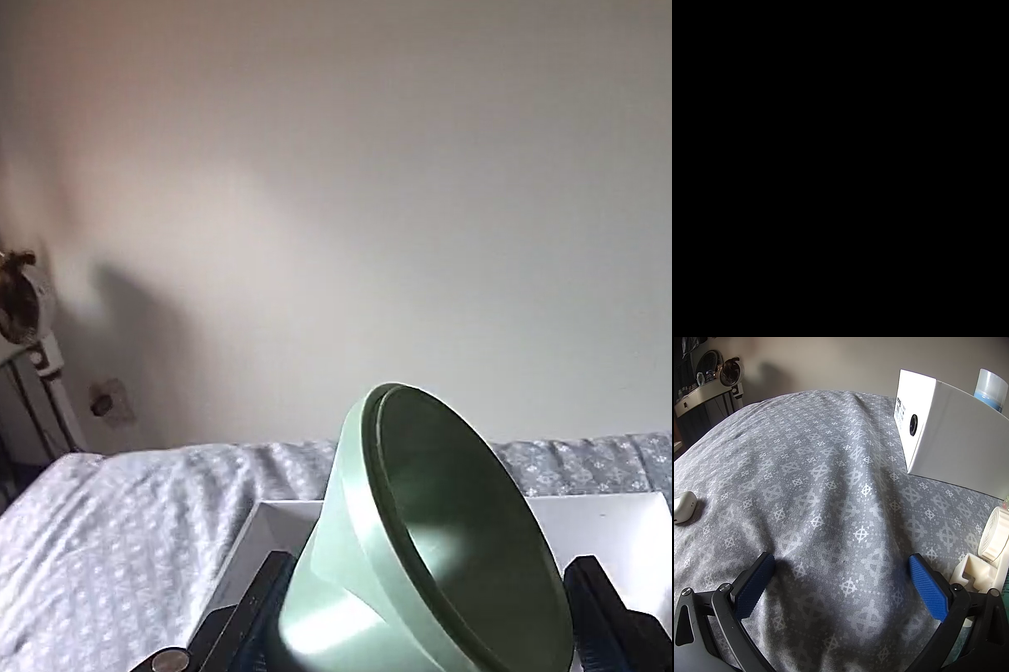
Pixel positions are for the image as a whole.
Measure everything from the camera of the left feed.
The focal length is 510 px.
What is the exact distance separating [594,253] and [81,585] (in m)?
1.048

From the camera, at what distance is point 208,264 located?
1232 mm

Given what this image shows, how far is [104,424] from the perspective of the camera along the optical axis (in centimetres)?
154.1

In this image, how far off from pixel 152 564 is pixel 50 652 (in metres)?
0.160

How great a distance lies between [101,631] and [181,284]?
966mm

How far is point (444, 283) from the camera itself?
107.8 cm

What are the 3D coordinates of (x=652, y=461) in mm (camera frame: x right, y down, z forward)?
(342, 128, 470)

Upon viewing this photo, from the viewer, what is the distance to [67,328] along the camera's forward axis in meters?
1.448

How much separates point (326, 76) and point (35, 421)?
126.3 centimetres

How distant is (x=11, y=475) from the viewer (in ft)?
5.475

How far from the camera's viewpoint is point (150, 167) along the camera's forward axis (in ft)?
3.901

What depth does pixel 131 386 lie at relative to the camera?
1.447 m

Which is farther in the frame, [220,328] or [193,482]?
[220,328]

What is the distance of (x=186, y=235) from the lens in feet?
4.021

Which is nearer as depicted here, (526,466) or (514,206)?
(526,466)

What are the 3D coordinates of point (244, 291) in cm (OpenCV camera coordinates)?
(-22.1, -11.0, 122.8)
